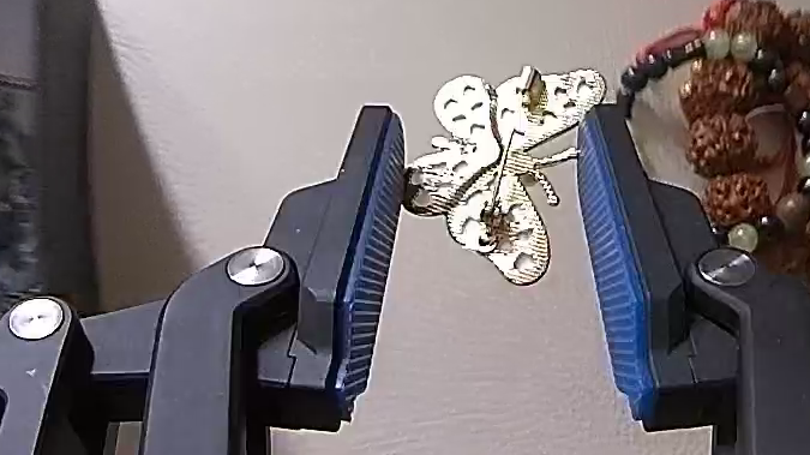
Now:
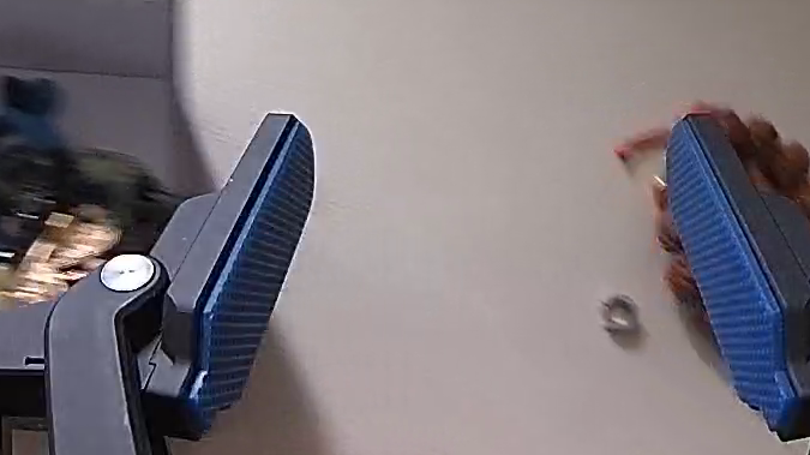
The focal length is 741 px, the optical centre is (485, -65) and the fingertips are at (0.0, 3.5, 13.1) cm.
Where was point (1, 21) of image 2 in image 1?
out of view
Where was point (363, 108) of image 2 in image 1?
[309, 8]
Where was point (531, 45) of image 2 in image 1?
out of view
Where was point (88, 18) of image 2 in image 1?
out of view
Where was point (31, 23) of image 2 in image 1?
out of view
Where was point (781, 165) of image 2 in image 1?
out of view
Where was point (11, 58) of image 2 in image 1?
out of view
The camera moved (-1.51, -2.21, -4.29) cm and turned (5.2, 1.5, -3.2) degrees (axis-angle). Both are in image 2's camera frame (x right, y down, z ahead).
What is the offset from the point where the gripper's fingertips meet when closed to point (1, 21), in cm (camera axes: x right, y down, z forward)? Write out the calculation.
In image 1: out of view, so can't triangulate
Depth by eye ≈ 17.3 cm
Right of the camera ≈ -13.4 cm
Down from the camera ≈ 2.4 cm
Offset = (right, down, depth) - fingertips = (-13.4, 2.4, 17.3) - (0.0, 3.5, 13.1) = (-13.4, -1.1, 4.2) cm
Would the fingertips close on that exact spot? no
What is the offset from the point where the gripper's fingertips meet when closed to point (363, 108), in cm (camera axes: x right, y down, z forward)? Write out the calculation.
In image 1: (309, 8)
Lens distortion: small
Corrected for the turn = (309, 8) rotated by (-5.2, -1.5, 3.2) degrees = (280, 67)
Disparity in x = 280 - 363 = -83 px
Pixels from centre = 280 - 485 = -205 px
Depth = (focal length * move right - pixels from centre * move ahead) / disparity = (741 * (-1.51) - (-205) * (-4.29)) / (-83) = (-1118.91 - 879.45) / (-83) = -1998.36 / (-83) = 24.1 cm
Right of the camera ≈ -4.1 cm
Down from the camera ≈ 5.8 cm
Offset = (right, down, depth) - fingertips = (-4.1, 5.8, 24.1) - (0.0, 3.5, 13.1) = (-4.1, 2.3, 11.0) cm
Would the fingertips close on that exact spot? no
